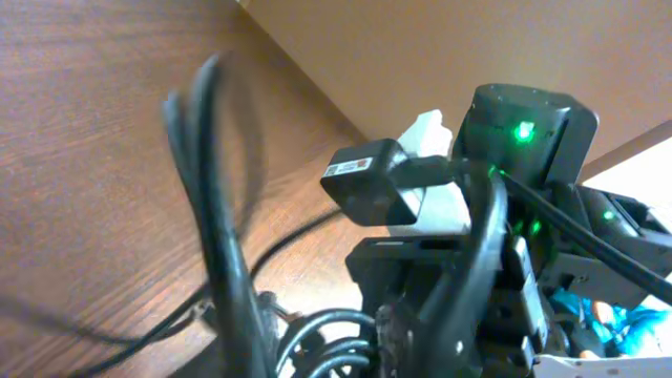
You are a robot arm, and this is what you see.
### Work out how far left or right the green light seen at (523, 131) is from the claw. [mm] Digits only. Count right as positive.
108

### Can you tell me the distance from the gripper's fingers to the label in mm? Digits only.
84

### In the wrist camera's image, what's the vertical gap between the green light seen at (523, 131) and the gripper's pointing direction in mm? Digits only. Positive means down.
-16

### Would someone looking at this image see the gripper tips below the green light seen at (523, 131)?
yes

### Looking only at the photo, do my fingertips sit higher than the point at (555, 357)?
yes

